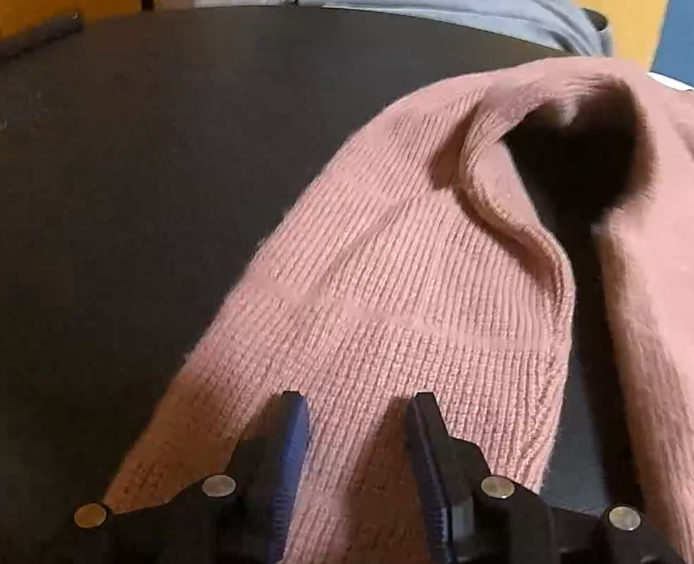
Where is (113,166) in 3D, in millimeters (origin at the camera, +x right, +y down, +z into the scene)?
(-138, -68, 222)

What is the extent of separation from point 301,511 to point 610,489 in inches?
4.00

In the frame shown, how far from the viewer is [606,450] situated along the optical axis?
0.398 ft

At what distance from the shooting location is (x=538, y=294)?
0.493 ft

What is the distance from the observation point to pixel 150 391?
0.449 feet

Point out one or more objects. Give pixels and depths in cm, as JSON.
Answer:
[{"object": "dark bench", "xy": [86, 193], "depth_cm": 20.6}, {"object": "pink knit sweater", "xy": [402, 306], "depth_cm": 14.8}]

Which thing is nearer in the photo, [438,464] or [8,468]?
[438,464]

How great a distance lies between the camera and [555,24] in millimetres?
584

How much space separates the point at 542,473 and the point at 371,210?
12.0 centimetres

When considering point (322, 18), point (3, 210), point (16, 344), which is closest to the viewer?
point (16, 344)

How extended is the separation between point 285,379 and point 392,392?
0.110 ft

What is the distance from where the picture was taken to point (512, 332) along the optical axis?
5.57 inches

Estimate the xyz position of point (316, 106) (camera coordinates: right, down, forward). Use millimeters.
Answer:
(-20, -111, 257)

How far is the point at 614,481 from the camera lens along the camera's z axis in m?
0.114

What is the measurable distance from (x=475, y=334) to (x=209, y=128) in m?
0.197

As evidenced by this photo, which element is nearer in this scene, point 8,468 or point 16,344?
point 8,468

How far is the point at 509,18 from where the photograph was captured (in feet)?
1.896

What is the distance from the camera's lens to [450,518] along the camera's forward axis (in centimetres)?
7.3
